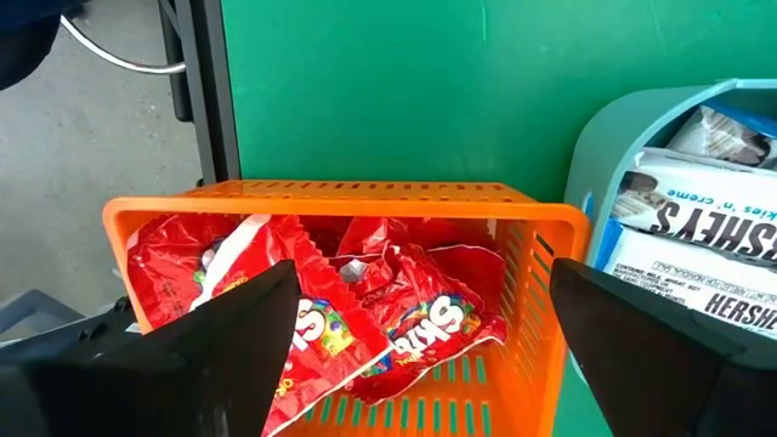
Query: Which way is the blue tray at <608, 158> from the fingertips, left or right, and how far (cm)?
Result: Roughly 5.1 cm right for the blue tray at <608, 158>.
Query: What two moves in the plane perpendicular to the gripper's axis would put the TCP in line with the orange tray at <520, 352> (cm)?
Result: In gripper coordinates, pointing the fingers straight at the orange tray at <520, 352> calls for a shift of 4.3 cm right and 5.0 cm down.
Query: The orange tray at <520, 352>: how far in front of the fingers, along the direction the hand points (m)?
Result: Something like 0.034 m.
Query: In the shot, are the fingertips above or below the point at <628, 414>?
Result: In the shot, the fingertips are above the point at <628, 414>.
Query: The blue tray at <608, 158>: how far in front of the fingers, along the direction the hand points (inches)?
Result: Close to 0.5 in.
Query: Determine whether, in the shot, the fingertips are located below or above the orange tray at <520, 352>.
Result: In the shot, the fingertips are above the orange tray at <520, 352>.
